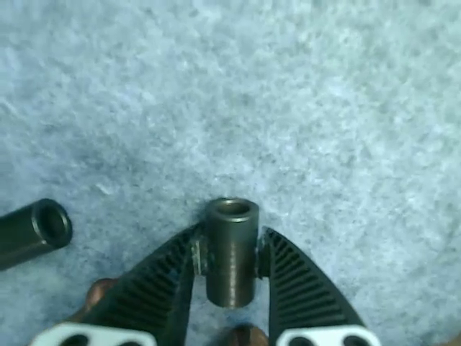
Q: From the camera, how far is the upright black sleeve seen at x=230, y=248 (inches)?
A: 4.1 in
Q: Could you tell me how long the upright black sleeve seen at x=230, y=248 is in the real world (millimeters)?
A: 37 mm
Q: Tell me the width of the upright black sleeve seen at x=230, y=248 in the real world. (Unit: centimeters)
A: 1.7 cm
